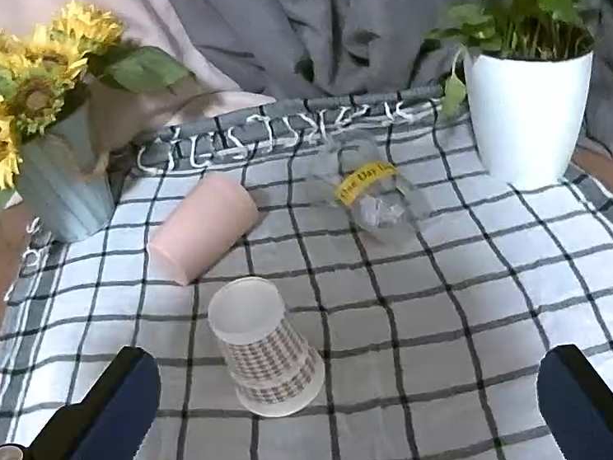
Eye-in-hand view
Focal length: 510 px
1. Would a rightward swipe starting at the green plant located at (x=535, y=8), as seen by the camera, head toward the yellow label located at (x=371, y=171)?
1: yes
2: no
2
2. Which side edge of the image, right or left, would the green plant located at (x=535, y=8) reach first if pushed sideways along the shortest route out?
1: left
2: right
2
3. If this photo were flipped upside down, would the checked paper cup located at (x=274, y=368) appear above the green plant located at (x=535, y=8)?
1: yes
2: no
1
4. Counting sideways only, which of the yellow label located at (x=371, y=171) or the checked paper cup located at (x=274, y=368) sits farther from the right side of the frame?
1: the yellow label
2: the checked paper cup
2
